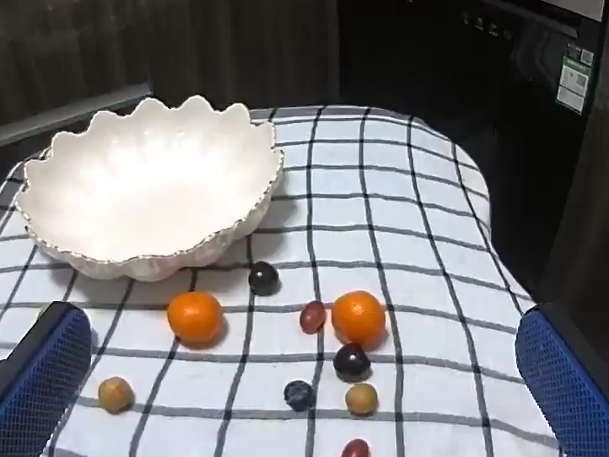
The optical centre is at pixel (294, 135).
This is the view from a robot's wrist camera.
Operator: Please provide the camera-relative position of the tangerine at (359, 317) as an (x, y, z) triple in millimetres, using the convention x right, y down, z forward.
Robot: (43, 124, 375)
